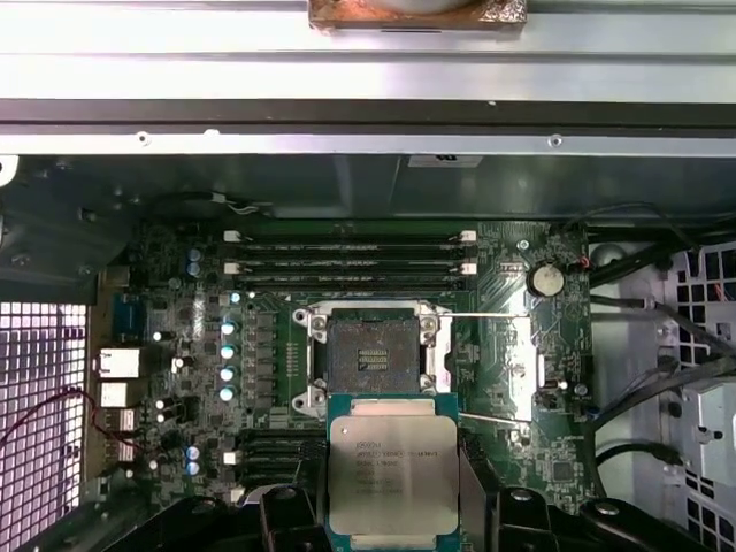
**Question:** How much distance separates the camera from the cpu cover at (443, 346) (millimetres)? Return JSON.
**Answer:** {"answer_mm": 288}

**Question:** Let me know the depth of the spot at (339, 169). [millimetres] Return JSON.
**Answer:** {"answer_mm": 204}

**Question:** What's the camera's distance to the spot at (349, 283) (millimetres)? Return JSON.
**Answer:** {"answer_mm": 295}

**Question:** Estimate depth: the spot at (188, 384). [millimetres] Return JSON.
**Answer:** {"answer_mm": 290}

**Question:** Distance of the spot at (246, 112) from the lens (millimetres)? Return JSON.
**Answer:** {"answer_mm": 150}

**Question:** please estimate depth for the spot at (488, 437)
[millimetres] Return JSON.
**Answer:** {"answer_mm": 291}

